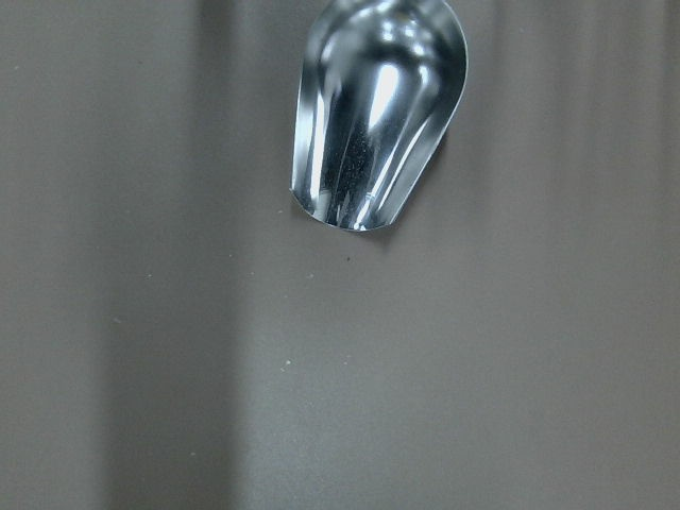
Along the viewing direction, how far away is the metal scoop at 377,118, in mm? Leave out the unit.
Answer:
299
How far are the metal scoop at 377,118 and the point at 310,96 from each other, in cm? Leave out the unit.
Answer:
4.3
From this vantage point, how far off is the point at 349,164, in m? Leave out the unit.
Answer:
0.306
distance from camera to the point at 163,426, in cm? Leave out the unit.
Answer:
32.5
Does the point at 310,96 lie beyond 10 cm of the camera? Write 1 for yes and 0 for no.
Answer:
1
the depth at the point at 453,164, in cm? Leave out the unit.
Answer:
33.1
